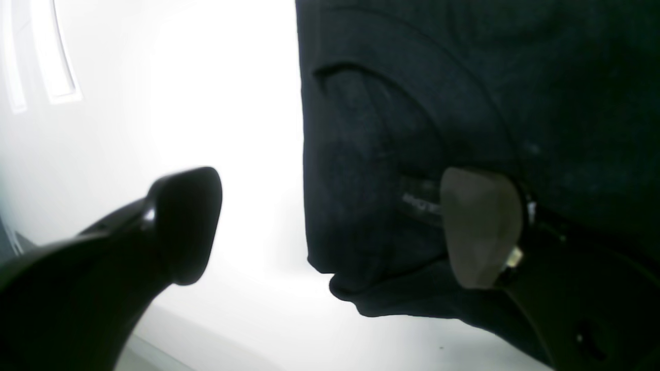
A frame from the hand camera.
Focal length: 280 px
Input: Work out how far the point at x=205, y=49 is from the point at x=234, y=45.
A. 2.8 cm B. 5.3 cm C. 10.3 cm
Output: A
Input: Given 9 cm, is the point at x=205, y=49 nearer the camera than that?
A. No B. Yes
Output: A
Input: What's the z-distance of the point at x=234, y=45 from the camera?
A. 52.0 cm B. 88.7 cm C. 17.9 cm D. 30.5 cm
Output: C
